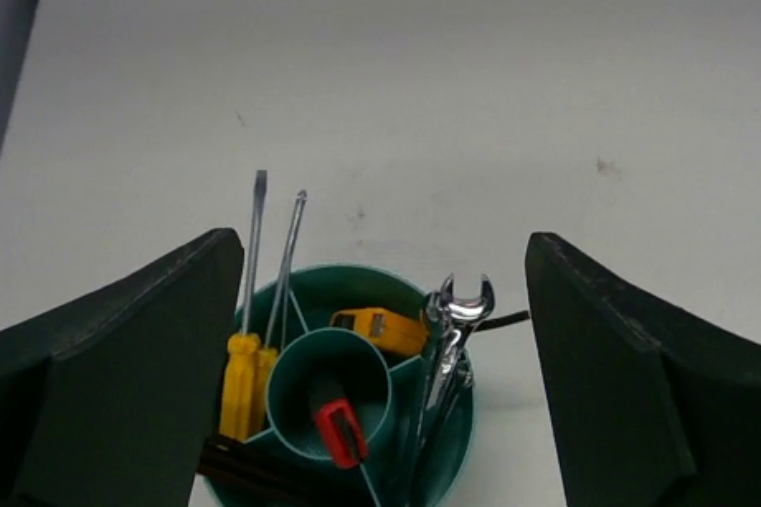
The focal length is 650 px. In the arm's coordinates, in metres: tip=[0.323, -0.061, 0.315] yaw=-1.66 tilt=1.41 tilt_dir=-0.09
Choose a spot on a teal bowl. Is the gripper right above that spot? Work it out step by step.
Teal bowl: pixel (326, 288)
Spot straight below the gripper: (397, 408)
Offset right in the image ≈ -0.044 m
Offset up in the image ≈ 0.072 m
Image right, in the arm's axes = (cos(yaw), sin(yaw)) = (cos(-1.66), sin(-1.66)) = (-0.089, -0.996)
Image up, in the arm's axes = (-sin(yaw), cos(yaw)) = (0.996, -0.089)
Move = offset right * image right + offset up * image up = -0.044 * (-0.089, -0.996) + 0.072 * (0.996, -0.089) = (0.076, 0.037) m
Goal = tip + move = (0.323, -0.061) + (0.076, 0.037) = (0.399, -0.024) m
Length of the move = sqrt(0.076^2 + 0.037^2) = 0.085 m
Lined up (within 0.02 m)? 0.085 >= 0.02, so no
